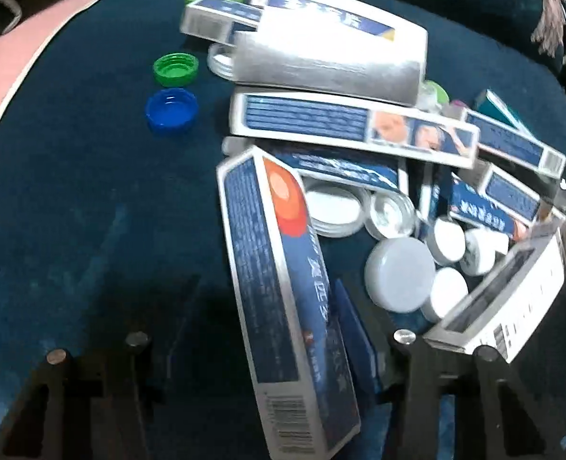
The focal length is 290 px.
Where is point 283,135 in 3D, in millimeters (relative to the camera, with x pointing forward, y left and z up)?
(131, 0, 44)

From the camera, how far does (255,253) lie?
0.347ft

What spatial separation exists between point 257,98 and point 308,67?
1.10 inches

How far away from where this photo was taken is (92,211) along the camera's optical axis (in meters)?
0.126

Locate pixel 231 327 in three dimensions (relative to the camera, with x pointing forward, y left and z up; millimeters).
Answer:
(125, 23, -44)

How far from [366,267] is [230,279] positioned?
0.217 ft

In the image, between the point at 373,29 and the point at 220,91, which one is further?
the point at 220,91

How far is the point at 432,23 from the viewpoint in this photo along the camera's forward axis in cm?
31.6

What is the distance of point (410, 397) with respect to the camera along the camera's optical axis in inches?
2.22

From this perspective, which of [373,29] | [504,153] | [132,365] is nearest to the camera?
[132,365]

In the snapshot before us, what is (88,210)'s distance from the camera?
0.126 metres

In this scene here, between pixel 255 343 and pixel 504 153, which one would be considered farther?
pixel 504 153

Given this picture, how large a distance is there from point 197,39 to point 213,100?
0.250 feet

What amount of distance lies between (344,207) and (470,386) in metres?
0.108

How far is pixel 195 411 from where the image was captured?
0.108m

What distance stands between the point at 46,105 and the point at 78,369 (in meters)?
0.180

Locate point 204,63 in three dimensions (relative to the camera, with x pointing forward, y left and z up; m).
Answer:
(0.178, 0.056, 0.118)

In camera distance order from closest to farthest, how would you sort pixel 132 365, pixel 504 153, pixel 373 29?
pixel 132 365, pixel 373 29, pixel 504 153

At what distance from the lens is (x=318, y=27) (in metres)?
0.134

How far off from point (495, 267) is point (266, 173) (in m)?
0.152

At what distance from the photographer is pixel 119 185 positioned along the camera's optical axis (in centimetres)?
13.4

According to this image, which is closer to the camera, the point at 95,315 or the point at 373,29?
the point at 95,315

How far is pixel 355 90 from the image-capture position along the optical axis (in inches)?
4.80
